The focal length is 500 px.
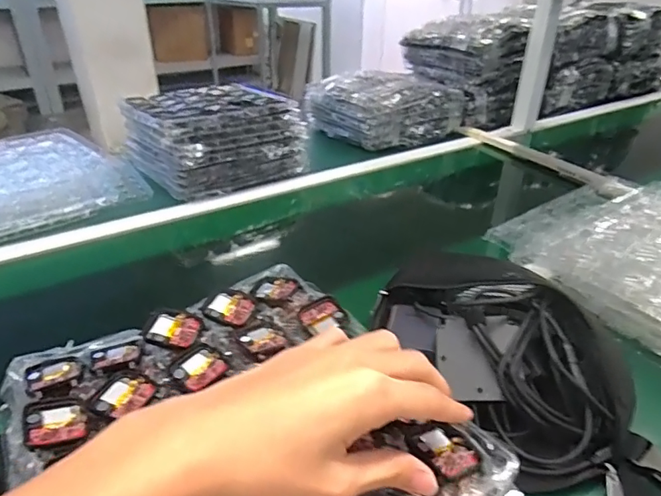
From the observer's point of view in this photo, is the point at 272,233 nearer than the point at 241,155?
No

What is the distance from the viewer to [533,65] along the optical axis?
1.189 metres

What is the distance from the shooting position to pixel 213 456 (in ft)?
0.710

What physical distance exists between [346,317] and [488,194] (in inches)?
42.37

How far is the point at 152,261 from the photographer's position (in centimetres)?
95.2

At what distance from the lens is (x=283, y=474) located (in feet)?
0.750

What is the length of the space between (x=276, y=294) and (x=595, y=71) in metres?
1.376

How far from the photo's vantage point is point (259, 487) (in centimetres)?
22.5

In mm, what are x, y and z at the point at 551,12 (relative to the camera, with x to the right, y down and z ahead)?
(498, -528, 1140)

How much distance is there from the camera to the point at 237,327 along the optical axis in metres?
0.426

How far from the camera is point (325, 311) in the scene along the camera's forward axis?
1.423ft

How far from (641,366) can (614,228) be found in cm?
17.0

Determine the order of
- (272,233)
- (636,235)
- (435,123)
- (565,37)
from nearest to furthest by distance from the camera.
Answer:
(636,235) < (272,233) < (435,123) < (565,37)

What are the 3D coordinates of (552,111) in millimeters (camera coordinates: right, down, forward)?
(600, -367, 1361)

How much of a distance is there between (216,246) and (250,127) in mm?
239

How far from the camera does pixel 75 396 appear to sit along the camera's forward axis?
35.8 centimetres

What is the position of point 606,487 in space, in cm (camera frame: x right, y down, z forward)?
(23.1, 20.1, 41.1)

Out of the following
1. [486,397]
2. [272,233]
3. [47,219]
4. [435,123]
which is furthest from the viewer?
[435,123]

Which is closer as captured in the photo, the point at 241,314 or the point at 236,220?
the point at 241,314

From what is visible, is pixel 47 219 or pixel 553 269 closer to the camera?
pixel 553 269

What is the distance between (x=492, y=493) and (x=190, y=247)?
0.758 metres

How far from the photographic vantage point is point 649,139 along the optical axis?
1.688m

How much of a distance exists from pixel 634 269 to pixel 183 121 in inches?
27.67
